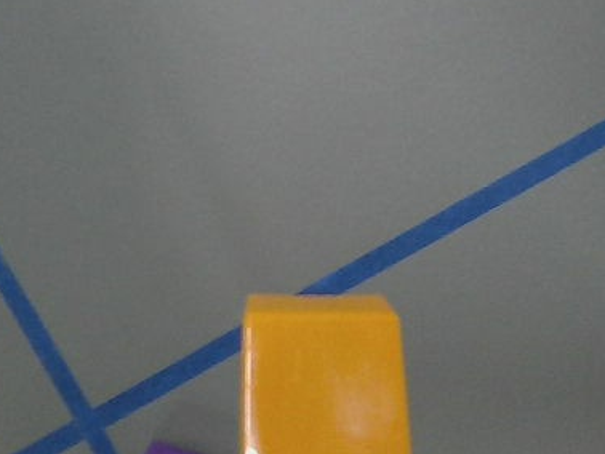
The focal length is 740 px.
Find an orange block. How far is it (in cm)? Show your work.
Position in the image: (325, 402)
Opposite edges: (242, 401), (405, 401)
Size in pixels = 405 - 242 = 163 px
Actual size ~ 3.0 cm
Distance from the camera = focal length * actual size / size in pixels = 740 * 3.0 / 163 = 13.6 cm
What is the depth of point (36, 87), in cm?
33.6
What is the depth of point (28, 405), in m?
0.333
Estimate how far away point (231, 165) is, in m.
0.326
